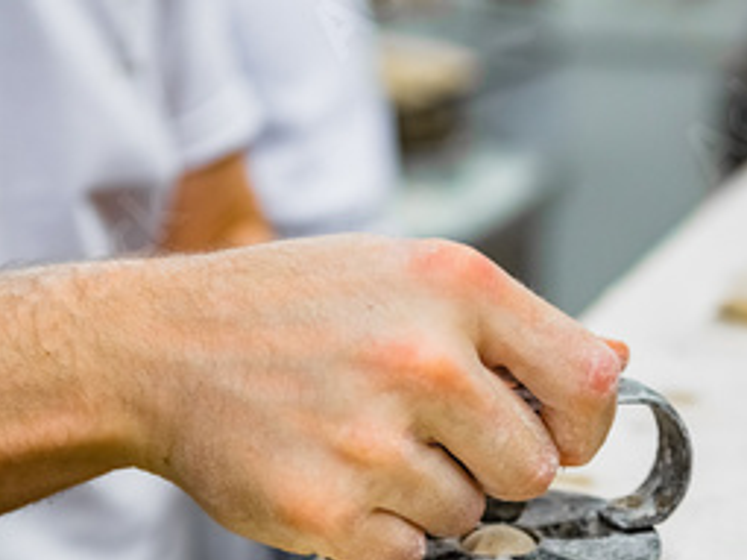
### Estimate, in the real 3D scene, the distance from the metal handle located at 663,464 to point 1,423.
18.0 cm

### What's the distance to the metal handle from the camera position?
61.3 cm

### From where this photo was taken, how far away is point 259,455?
56.0 cm

